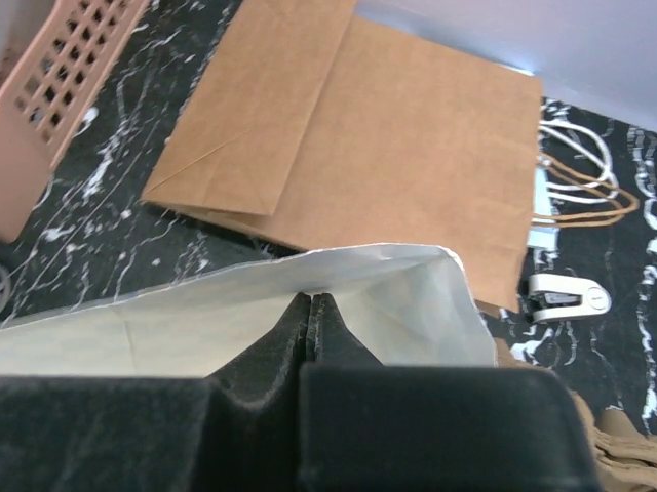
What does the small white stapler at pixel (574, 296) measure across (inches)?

1.5 inches

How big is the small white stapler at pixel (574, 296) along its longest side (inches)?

2.3 inches

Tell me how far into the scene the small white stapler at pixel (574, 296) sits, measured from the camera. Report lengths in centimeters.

39.2 centimeters

